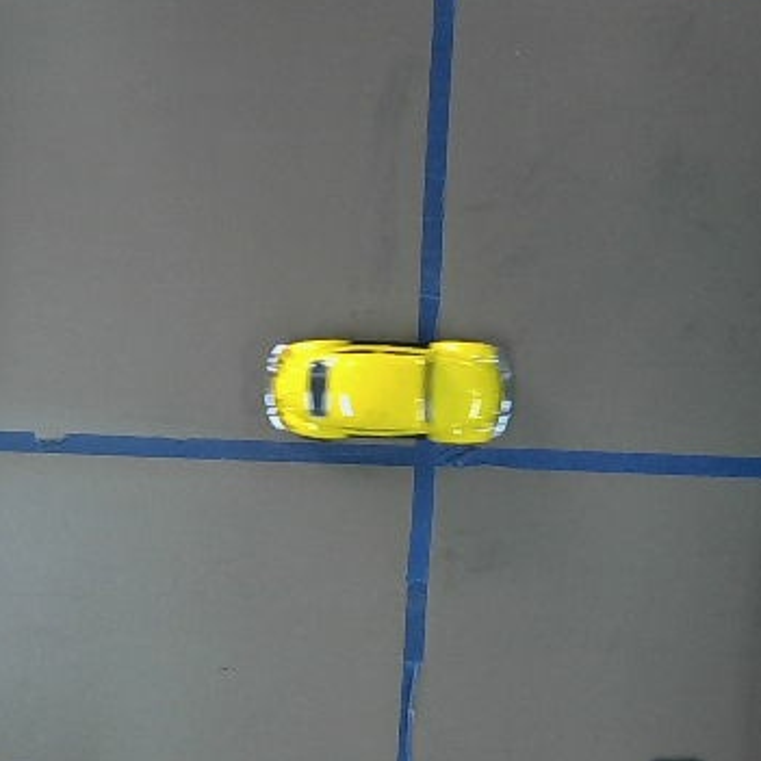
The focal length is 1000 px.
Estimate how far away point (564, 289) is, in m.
0.483
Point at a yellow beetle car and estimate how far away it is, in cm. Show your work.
Location: (334, 389)
Opposite edges: (267, 392), (510, 392)
Size in the image = 510 - 267 = 243 px
Physical size: about 11.4 cm
Depth = focal length * physical size / size in the image = 1000 * 11.4 / 243 = 46.9 cm
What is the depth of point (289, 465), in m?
0.492
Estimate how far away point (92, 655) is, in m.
0.500
